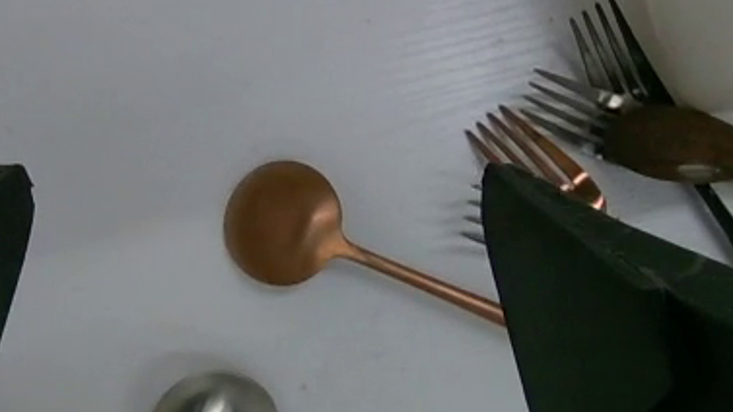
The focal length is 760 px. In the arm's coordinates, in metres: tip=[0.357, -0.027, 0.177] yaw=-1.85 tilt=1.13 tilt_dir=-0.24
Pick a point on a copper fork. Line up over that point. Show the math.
Copper fork: at (504, 140)
Where the gripper would land: (305, 230)
Error right in the picture ≈ 0.078 m
Error up in the picture ≈ 0.035 m
Picture right, in the arm's axes = (cos(yaw), sin(yaw)) = (cos(-1.85), sin(-1.85)) = (-0.276, -0.961)
Picture up, in the arm's axes = (-sin(yaw), cos(yaw)) = (0.961, -0.276)
Move = error right * picture right + error up * picture up = 0.078 * (-0.276, -0.961) + 0.035 * (0.961, -0.276) = (0.012, -0.085) m
New position = tip + move = (0.357, -0.027) + (0.012, -0.085) = (0.369, -0.112) m
Distance to move = sqrt(0.012^2 + (-0.085)^2) = 0.086 m
Lined up already (within 0.02 m)? 0.086 >= 0.02, so no
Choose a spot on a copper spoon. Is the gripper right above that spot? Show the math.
Copper spoon: at (284, 212)
Where the gripper would land: (305, 230)
Error right in the picture ≈ -0.008 m
Error up in the picture ≈ 0.007 m
Picture right, in the arm's axes = (cos(yaw), sin(yaw)) = (cos(-1.85), sin(-1.85)) = (-0.276, -0.961)
Picture up, in the arm's axes = (-sin(yaw), cos(yaw)) = (0.961, -0.276)
Move = error right * picture right + error up * picture up = -0.008 * (-0.276, -0.961) + 0.007 * (0.961, -0.276) = (0.009, 0.006) m
New position = tip + move = (0.357, -0.027) + (0.009, 0.006) = (0.366, -0.021) m
Distance to move = sqrt(0.009^2 + 0.006^2) = 0.011 m
Lined up (within 0.02 m)? 0.011 < 0.02, so yes
